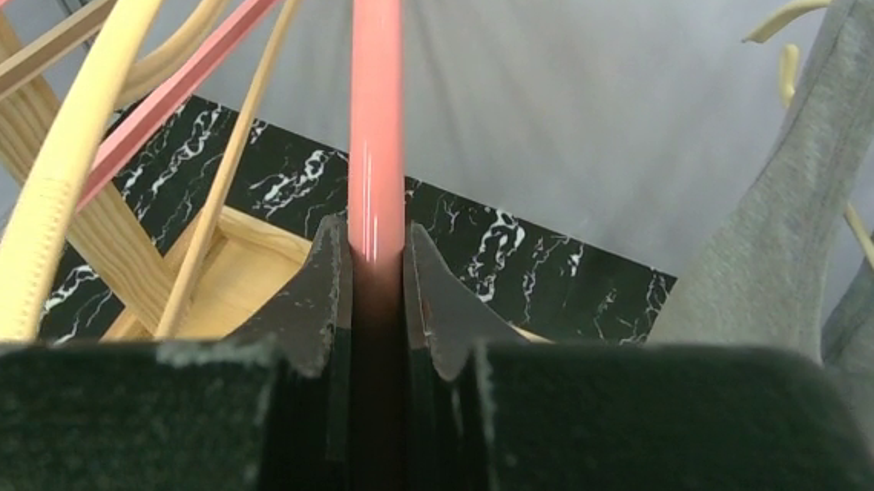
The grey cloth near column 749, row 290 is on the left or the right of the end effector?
right
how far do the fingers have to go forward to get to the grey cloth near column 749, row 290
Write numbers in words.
fifty-five millimetres
